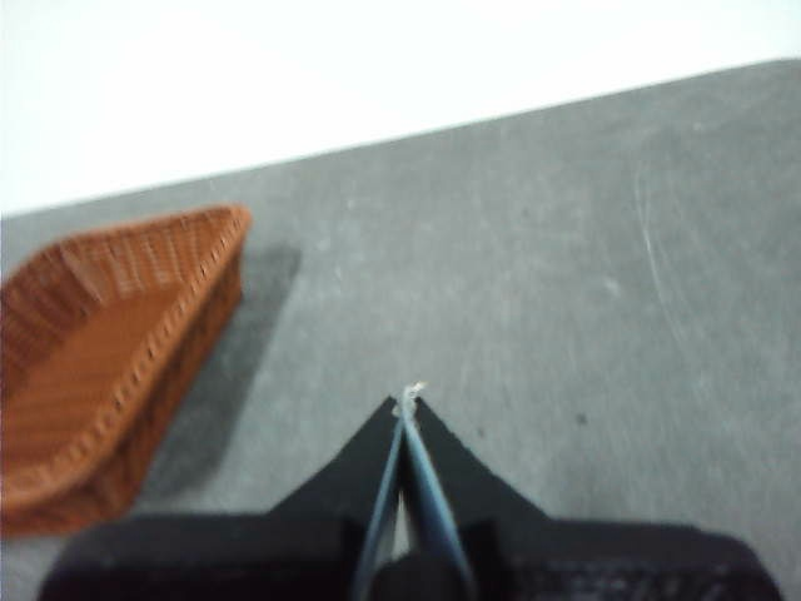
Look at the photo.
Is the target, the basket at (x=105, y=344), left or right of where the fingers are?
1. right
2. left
2.
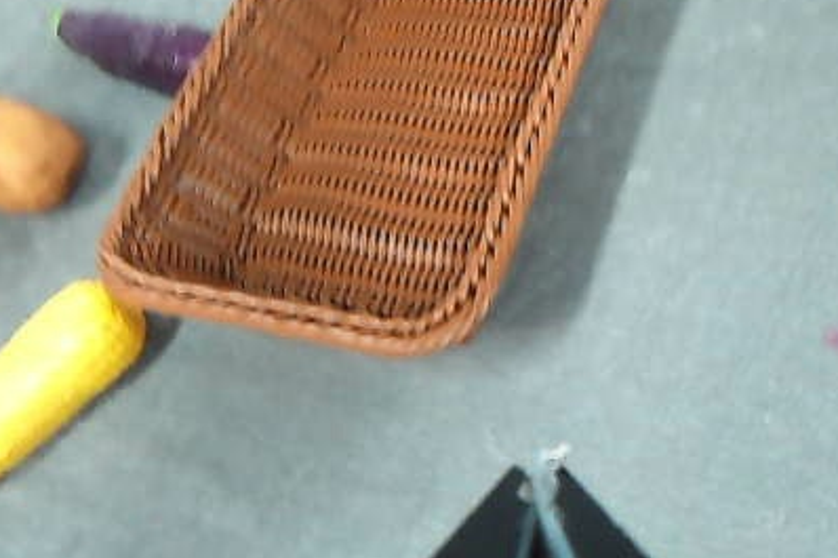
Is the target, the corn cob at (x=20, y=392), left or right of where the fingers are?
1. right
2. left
2.
